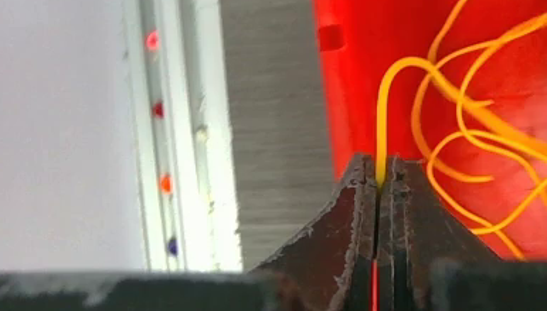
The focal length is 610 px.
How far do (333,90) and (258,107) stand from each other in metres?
0.097

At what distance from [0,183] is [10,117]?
0.027m

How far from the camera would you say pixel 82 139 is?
0.316m

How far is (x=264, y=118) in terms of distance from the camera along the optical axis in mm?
282

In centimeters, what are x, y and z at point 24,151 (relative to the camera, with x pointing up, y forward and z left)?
(0.3, 28.4, 10.2)

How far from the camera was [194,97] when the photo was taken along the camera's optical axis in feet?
1.007

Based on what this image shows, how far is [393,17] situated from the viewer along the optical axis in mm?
217

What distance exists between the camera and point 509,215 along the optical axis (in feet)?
0.805

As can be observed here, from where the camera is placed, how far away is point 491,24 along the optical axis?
0.760 feet

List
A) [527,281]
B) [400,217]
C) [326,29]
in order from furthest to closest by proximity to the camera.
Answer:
[326,29] > [400,217] > [527,281]

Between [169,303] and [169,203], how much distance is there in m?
0.303

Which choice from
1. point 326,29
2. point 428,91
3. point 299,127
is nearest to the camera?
point 326,29

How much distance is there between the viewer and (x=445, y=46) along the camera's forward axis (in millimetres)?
239

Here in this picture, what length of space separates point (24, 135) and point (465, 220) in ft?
0.622

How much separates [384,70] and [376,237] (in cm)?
12.4

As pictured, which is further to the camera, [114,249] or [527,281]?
[114,249]

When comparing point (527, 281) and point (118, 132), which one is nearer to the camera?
point (527, 281)

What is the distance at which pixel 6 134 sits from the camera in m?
0.276

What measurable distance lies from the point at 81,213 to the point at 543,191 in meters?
0.213

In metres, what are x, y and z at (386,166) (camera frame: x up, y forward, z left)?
(-0.003, 0.135, -0.025)

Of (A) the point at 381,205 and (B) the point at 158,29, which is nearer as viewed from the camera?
(A) the point at 381,205

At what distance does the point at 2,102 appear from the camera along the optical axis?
0.273 meters

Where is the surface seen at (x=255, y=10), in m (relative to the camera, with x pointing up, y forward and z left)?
(0.064, 0.273, 0.007)
